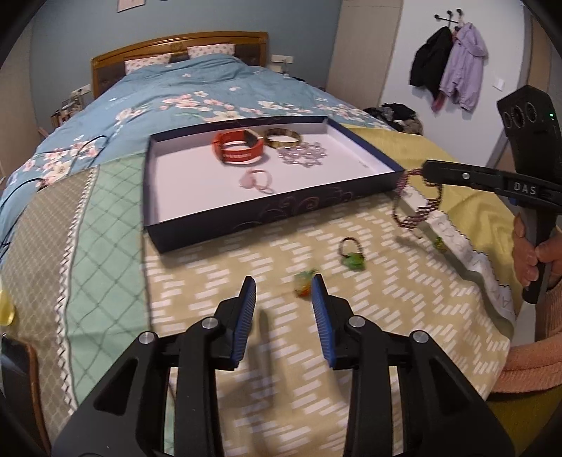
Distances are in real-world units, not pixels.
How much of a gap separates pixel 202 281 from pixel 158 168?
0.573 ft

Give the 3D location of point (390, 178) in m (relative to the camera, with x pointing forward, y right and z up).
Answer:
(0.239, 0.131, 0.059)

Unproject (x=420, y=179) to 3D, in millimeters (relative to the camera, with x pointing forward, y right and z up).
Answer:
(305, 231, 78)

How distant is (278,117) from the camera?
0.317 metres

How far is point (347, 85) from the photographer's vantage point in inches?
78.64

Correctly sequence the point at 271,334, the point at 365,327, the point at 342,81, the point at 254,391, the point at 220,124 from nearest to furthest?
the point at 365,327 → the point at 254,391 → the point at 271,334 → the point at 220,124 → the point at 342,81

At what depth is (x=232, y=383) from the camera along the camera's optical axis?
0.099m

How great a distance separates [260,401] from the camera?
93mm

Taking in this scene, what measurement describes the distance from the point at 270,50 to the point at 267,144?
2301 millimetres

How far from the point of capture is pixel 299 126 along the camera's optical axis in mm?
339

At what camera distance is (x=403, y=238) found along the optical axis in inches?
7.92

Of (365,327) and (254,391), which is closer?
(365,327)

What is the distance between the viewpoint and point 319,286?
10.6cm

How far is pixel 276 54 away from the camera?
1.816 metres

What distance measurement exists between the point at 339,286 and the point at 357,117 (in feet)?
2.837

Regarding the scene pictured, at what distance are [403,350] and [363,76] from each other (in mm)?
2452

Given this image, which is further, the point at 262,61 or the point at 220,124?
the point at 262,61
